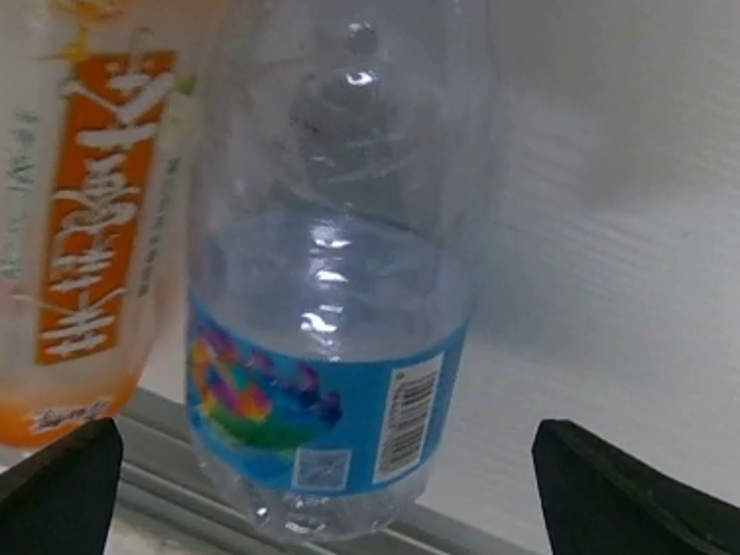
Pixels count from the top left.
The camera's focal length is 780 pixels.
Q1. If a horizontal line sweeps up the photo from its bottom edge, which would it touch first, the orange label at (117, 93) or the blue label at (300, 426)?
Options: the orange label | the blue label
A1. the blue label

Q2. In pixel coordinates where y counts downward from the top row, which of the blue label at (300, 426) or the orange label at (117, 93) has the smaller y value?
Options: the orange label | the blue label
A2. the orange label

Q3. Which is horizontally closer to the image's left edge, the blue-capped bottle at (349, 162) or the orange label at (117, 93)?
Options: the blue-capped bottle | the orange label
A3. the orange label

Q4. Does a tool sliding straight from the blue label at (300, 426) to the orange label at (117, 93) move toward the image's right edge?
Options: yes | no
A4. no

